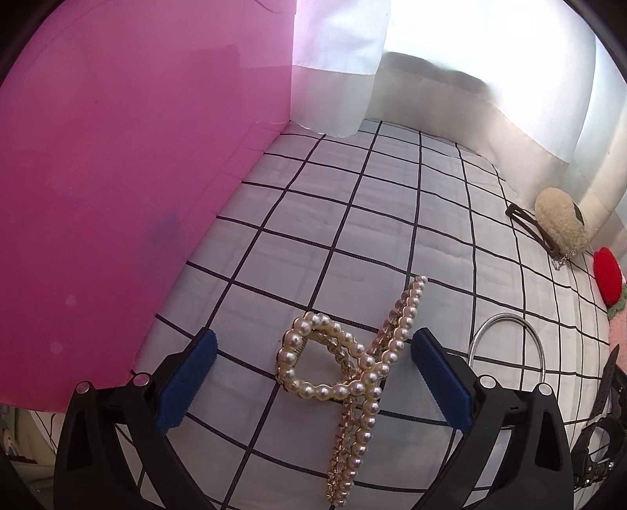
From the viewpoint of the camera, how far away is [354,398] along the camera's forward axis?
9.3 centimetres

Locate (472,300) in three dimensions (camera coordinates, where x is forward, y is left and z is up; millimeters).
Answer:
(121, -96, -23)

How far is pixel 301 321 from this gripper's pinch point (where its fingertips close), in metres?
0.056

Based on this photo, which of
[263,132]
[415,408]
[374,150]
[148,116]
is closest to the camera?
[148,116]

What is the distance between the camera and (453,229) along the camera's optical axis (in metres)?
0.149

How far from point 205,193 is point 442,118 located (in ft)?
0.840

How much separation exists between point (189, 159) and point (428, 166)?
0.626 feet

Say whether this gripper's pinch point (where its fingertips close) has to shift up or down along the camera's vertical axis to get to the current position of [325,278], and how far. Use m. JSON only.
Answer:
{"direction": "up", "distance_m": 0.026}

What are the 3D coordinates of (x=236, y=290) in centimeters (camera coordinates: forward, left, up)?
(12.6, 4.2, -1.6)

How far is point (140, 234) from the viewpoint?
3.41 inches

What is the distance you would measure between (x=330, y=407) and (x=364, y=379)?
0.033 meters

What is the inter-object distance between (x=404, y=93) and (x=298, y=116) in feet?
0.399

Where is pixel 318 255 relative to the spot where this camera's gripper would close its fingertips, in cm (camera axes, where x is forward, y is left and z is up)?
(0.8, -0.3, 3.8)

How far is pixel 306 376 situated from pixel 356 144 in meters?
0.195

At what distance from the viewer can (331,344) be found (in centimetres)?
9.9

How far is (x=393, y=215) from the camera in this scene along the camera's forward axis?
15.4 cm

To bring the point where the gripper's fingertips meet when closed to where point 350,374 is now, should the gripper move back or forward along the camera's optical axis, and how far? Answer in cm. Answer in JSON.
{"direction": "back", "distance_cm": 3.1}

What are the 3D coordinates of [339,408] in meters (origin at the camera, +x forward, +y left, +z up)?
(0.095, -0.012, -0.067)

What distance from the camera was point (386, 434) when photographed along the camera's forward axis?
8.7cm

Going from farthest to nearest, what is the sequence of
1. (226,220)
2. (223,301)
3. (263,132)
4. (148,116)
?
(263,132) → (226,220) → (223,301) → (148,116)

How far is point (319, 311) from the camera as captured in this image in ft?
0.395

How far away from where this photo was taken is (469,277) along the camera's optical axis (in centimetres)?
12.9

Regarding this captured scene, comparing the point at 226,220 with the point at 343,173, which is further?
the point at 343,173

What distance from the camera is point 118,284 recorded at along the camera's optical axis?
0.079m

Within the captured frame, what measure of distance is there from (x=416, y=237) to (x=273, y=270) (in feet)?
0.302

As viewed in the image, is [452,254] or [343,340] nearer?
[343,340]

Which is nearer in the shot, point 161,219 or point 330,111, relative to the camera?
point 161,219
